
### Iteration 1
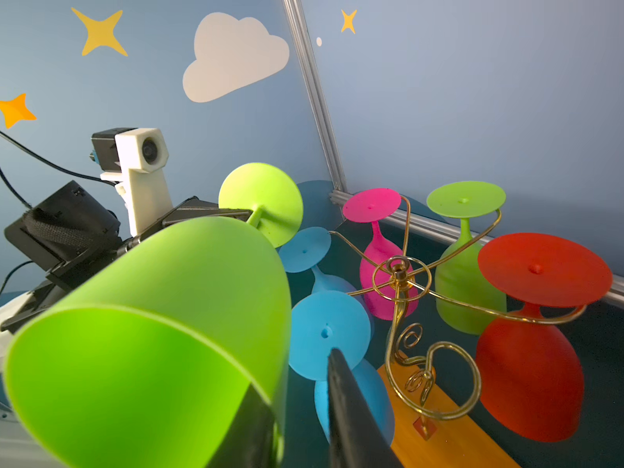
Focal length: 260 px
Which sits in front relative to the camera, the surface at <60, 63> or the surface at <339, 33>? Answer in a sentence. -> Of the surface at <60, 63> and the surface at <339, 33>, the one in front from the camera's view is the surface at <60, 63>.
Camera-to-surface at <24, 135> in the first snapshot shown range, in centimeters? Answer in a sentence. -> The estimated depth of the surface at <24, 135> in the first snapshot shown from the camera is 46 cm.

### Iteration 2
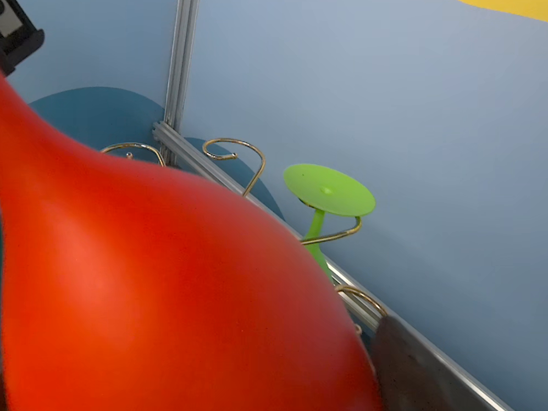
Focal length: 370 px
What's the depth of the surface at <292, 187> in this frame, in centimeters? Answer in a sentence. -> Along the camera's viewing axis, the surface at <292, 187> is 32 cm out.
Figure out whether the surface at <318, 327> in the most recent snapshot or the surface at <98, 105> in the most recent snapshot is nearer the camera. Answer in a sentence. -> Looking at the surface at <98, 105> in the most recent snapshot and the surface at <318, 327> in the most recent snapshot, the camera sits closer to the surface at <318, 327> in the most recent snapshot.
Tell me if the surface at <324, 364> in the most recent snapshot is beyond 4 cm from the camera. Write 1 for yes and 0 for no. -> 1
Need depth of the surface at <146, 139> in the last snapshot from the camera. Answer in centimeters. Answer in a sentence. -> In camera coordinates, the surface at <146, 139> in the last snapshot has a depth of 86 cm.
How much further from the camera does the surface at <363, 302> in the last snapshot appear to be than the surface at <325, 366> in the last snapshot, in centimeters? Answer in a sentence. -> Depth-wise, the surface at <363, 302> in the last snapshot exceeds the surface at <325, 366> in the last snapshot by 55 cm.
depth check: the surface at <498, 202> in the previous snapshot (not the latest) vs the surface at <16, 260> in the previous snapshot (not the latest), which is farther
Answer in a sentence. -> Of the surface at <498, 202> in the previous snapshot (not the latest) and the surface at <16, 260> in the previous snapshot (not the latest), the more distant from the viewpoint is the surface at <16, 260> in the previous snapshot (not the latest).
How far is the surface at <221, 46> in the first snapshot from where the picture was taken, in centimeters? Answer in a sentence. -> Looking through the camera, the surface at <221, 46> in the first snapshot is about 60 cm away.
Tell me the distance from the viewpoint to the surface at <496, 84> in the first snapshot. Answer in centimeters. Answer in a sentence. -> The surface at <496, 84> in the first snapshot lies at roughly 45 cm from the camera.
